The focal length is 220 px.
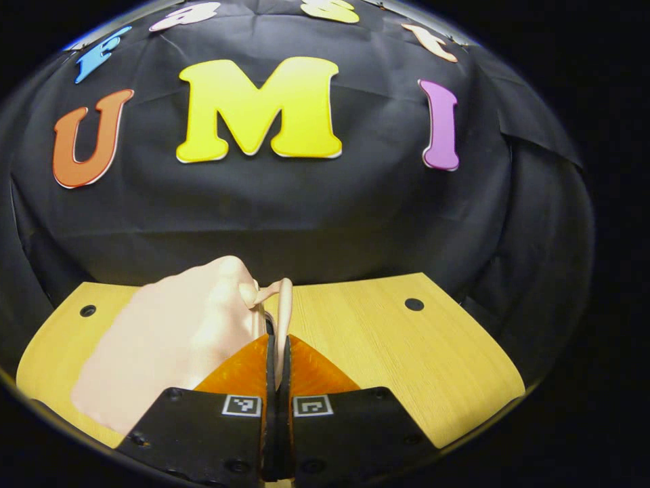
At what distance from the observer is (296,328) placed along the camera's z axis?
0.386 meters

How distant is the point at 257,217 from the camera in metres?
0.399

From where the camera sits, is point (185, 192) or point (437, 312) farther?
point (437, 312)

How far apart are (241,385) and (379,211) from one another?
0.452 metres

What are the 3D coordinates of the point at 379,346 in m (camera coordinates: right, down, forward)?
(0.113, 0.216, 0.359)

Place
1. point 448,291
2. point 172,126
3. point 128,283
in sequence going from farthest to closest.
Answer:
point 448,291, point 128,283, point 172,126

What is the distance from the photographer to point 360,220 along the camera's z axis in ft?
1.521

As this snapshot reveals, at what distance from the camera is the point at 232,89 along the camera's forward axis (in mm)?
282

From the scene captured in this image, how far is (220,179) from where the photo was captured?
35.0 centimetres

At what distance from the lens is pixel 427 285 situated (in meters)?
0.553

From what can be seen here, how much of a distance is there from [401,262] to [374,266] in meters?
0.088

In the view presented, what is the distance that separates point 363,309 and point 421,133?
482 mm

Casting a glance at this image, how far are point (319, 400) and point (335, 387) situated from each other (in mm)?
18

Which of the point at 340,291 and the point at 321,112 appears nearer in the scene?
the point at 321,112

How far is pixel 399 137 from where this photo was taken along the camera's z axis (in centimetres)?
40.4

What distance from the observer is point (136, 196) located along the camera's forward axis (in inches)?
12.02

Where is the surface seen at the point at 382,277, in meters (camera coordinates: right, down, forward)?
(0.160, 0.102, 0.570)

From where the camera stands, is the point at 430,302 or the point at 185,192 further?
the point at 430,302

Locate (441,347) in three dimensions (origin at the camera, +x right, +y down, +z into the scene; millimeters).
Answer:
(256, 234, 350)

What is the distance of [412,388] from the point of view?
10.40 inches

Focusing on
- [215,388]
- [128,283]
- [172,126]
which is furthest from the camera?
[128,283]

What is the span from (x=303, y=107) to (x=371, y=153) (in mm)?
172

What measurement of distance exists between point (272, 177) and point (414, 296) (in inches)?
18.00
